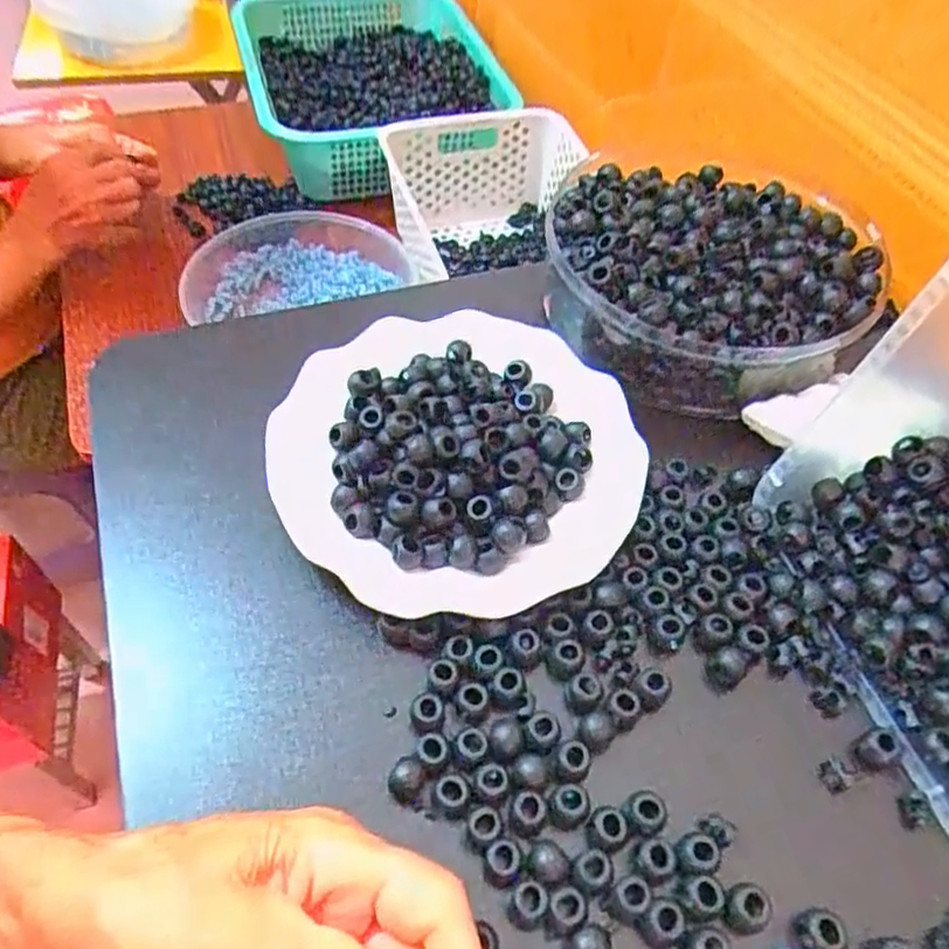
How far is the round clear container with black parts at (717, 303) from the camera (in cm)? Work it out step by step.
Edges: (546, 288), (889, 286)
Real span ≈ 20.3 cm
Apparent span = sqrt((889 - 546)^2 + (288 - 286)^2) = 343 px
Focal length ≈ 740 px
Distance = focal length * real span / apparent span = 740 * 20.3 / 343 = 43.8 cm
